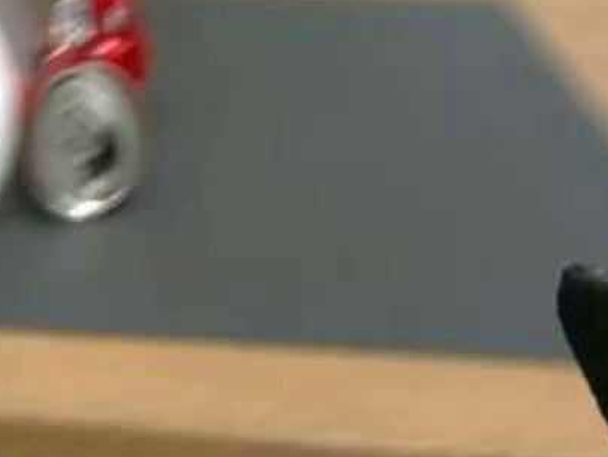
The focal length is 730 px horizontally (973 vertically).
Need depth of the surface at [280, 218] from the camera. (Unit: millimeters) Number only. Answer: 345
How far into the scene is the crushed red can at [90, 98], counting from the camera? (Unit: millimeters) Number only. Answer: 308
What's the 3D distance the surface at [381, 370] to the surface at [518, 159]? (Unit: millimeters) Number only. Answer: 173
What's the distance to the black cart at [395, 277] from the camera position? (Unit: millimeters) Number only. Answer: Not visible
